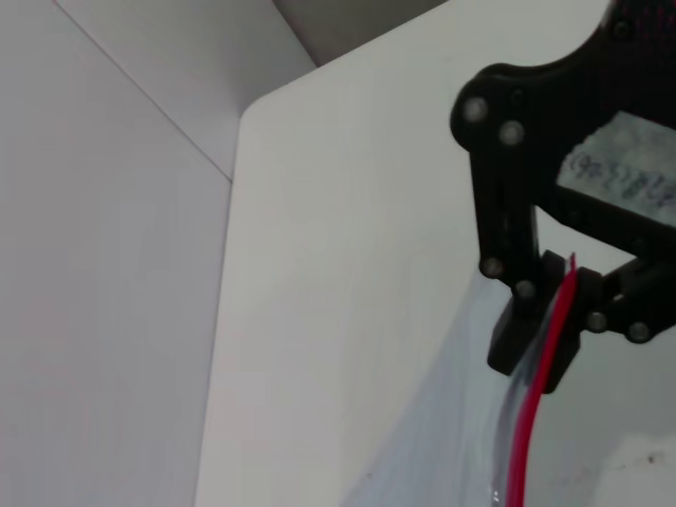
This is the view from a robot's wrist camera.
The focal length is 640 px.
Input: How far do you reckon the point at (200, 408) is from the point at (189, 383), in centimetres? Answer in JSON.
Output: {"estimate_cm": 2.1}
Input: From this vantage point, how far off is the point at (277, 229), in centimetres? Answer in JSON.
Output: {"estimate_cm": 57.9}
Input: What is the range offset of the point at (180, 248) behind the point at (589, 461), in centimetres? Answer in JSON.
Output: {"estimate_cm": 18.9}
